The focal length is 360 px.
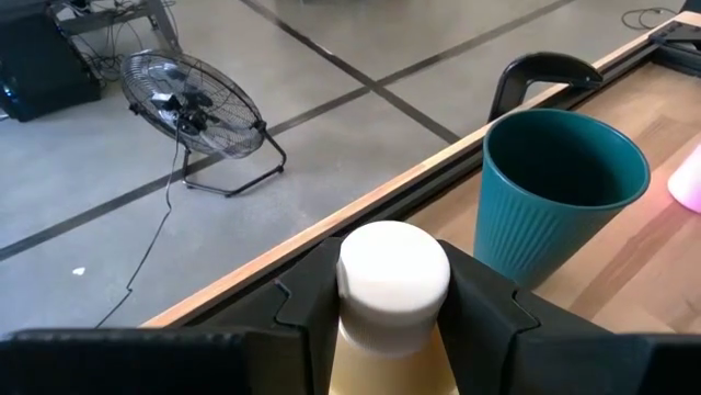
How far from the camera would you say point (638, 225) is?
0.929ft

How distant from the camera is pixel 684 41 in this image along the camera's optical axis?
432 mm

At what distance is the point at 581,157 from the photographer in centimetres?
21.5

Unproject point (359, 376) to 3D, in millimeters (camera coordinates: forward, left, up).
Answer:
(91, -2, -45)

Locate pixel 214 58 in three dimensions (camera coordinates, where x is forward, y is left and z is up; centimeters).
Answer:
(245.6, 96.7, 98.8)

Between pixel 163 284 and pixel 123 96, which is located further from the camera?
pixel 123 96

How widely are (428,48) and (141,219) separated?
2010 mm

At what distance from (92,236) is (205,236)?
47.7cm

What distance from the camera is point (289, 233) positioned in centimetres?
138.5

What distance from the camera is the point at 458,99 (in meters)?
1.97

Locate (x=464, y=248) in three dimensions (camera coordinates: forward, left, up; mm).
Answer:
(279, -88, -37)

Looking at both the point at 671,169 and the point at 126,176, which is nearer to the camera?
the point at 671,169

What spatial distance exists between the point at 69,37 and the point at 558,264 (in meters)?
2.74

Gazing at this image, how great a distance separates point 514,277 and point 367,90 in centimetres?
197.0

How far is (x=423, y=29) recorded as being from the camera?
261.8 cm

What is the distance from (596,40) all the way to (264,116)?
2234 mm

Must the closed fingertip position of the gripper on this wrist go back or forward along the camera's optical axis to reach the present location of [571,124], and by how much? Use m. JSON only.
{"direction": "forward", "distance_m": 0.102}

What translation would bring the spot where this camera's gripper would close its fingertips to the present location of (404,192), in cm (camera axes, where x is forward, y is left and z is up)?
(19.3, -3.4, 2.6)

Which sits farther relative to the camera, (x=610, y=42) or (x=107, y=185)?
(x=610, y=42)

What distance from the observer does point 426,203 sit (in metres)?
0.31

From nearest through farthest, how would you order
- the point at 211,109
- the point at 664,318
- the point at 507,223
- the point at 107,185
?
the point at 507,223 → the point at 664,318 → the point at 211,109 → the point at 107,185

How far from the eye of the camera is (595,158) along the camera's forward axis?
209mm

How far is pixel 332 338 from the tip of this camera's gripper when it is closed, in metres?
0.03

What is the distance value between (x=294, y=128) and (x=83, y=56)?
1.59 m

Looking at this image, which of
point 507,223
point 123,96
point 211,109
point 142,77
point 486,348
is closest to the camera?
point 486,348

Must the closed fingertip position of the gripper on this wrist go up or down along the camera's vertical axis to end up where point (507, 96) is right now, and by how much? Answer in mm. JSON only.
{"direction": "up", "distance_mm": 142}

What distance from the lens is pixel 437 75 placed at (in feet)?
7.07
